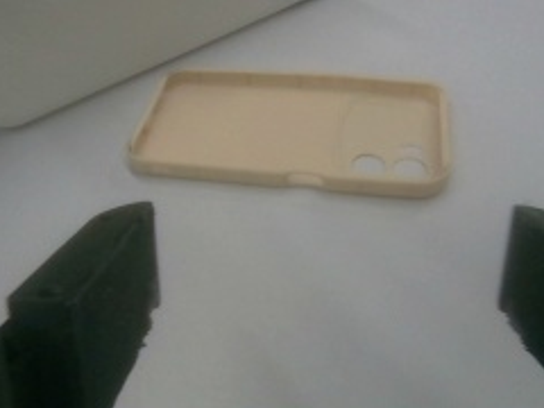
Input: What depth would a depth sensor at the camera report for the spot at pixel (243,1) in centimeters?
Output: 32.2 centimeters
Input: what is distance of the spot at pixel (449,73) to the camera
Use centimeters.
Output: 28.9 centimeters
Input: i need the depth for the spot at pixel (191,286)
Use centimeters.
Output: 21.6 centimeters
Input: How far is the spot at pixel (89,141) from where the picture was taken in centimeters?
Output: 28.0 centimeters
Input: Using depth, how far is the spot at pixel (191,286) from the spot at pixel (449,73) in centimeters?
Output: 19.5 centimeters
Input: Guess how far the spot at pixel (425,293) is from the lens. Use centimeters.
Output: 20.3 centimeters
